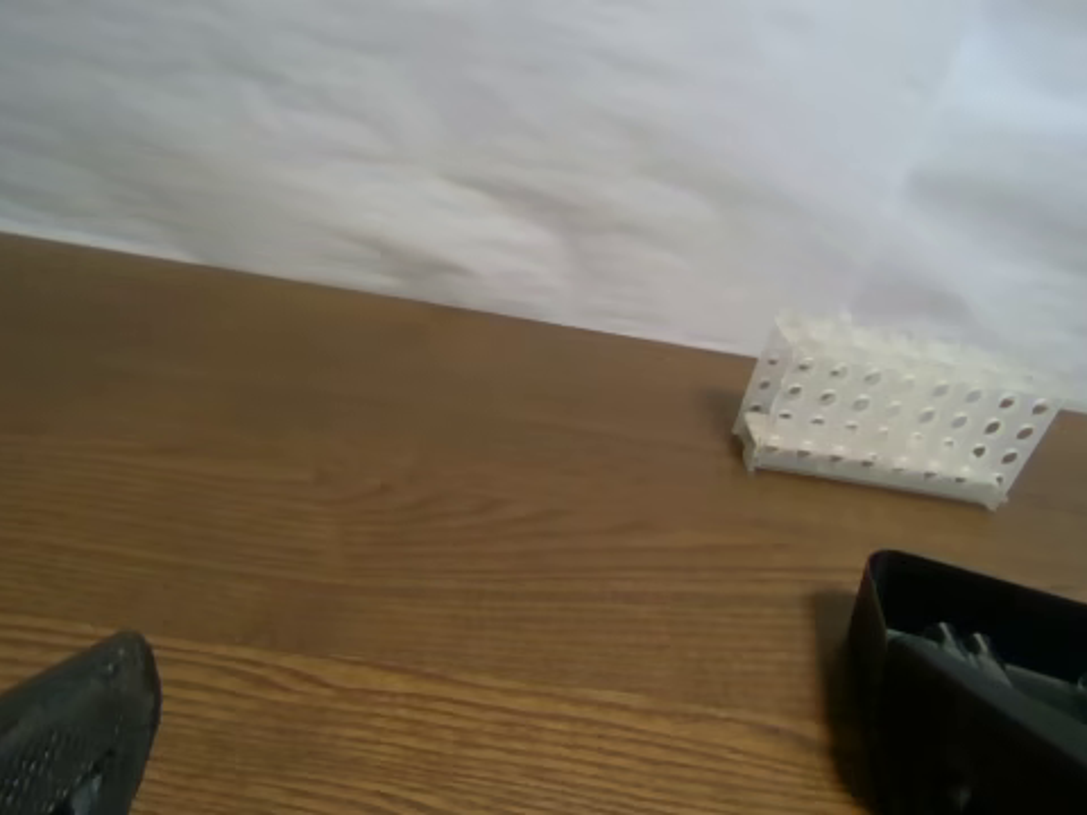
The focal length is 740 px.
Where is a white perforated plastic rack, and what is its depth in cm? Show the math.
Pixel: (879, 408)
Edge pixels: (748, 387), (1042, 433)
Apparent size = sqrt((1042 - 748)^2 + (433 - 387)^2) = 298 px
Actual size ≈ 18.7 cm
Depth = focal length * actual size / apparent size = 740 * 18.7 / 298 = 46.4 cm
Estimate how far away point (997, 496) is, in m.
0.489
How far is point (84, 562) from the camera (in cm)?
32.6
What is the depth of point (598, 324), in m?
0.643
